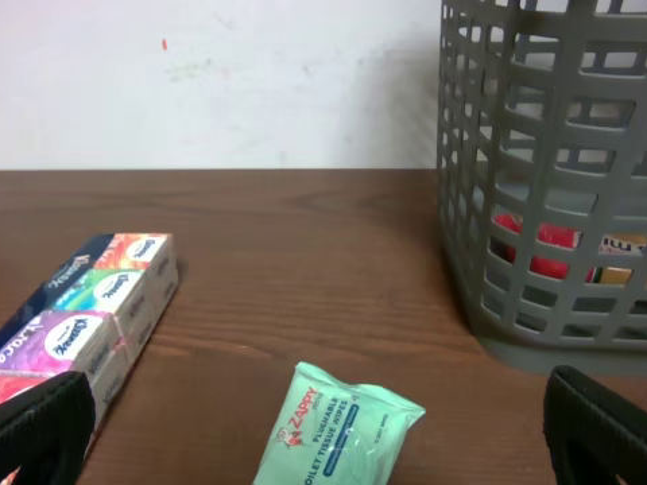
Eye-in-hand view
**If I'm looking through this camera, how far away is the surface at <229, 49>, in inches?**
Its depth is about 21.3 in.

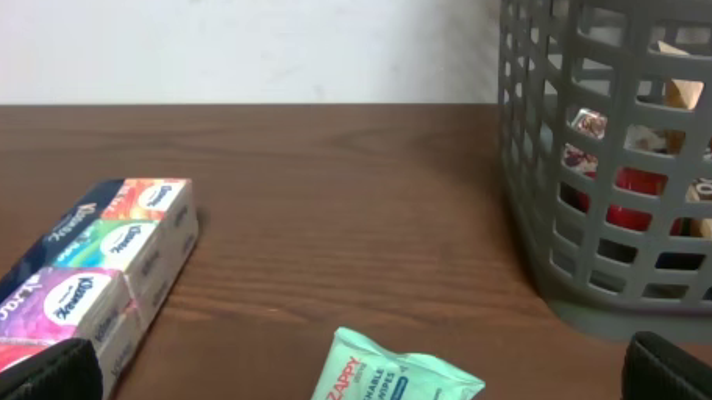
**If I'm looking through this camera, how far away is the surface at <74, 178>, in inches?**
Its depth is about 18.9 in.

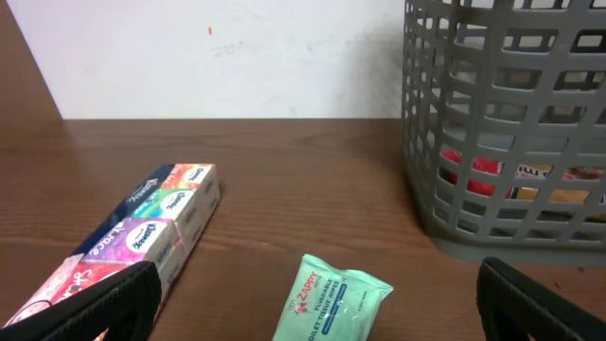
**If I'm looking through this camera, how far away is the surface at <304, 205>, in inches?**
Its depth is about 15.4 in.

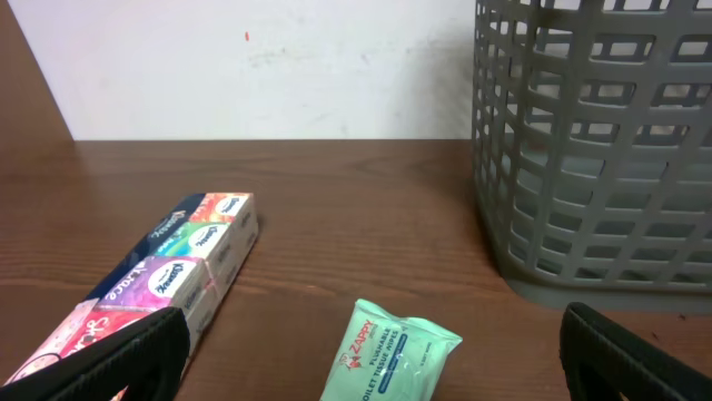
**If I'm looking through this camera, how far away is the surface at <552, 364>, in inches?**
Its depth is about 3.0 in.

